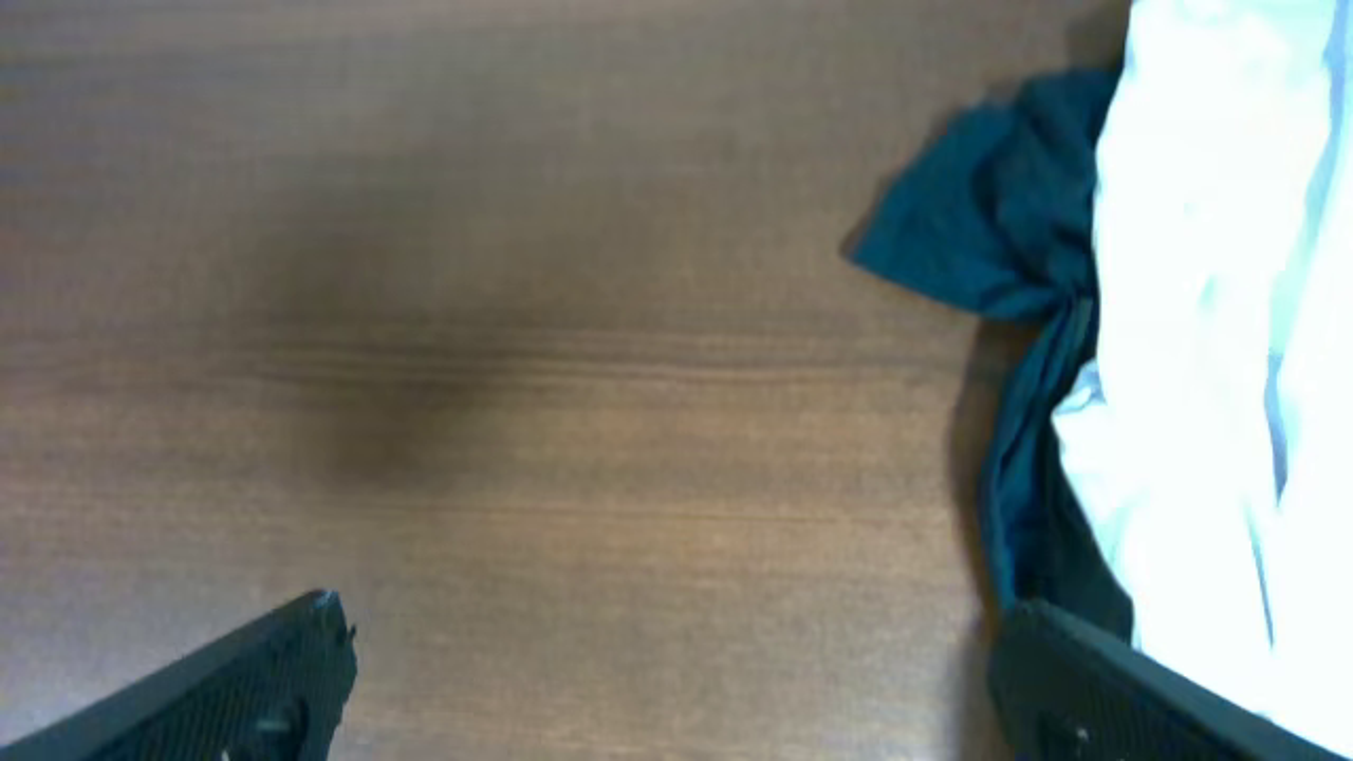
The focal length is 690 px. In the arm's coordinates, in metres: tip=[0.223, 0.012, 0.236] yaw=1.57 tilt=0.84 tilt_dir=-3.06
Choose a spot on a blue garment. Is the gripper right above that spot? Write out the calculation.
Blue garment: pixel (975, 235)
Where the gripper would land: (720, 661)
Error right in the picture ≈ 0.146 m
Error up in the picture ≈ 0.216 m
Picture right, in the arm's axes = (cos(yaw), sin(yaw)) = (cos(1.57), sin(1.57)) = (0.001, 1.000)
Picture up, in the arm's axes = (-sin(yaw), cos(yaw)) = (-1.000, 0.001)
Move = error right × picture right + error up × picture up = 0.146 × (0.001, 1.000) + 0.216 × (-1.000, 0.001) = (-0.216, 0.146) m
Target = tip + move = (0.223, 0.012) + (-0.216, 0.146) = (0.007, 0.158) m
Length of the move = √((-0.216)² + 0.146²) = 0.261 m
Lined up (within 0.02 m)? 0.261 ≥ 0.02, so no
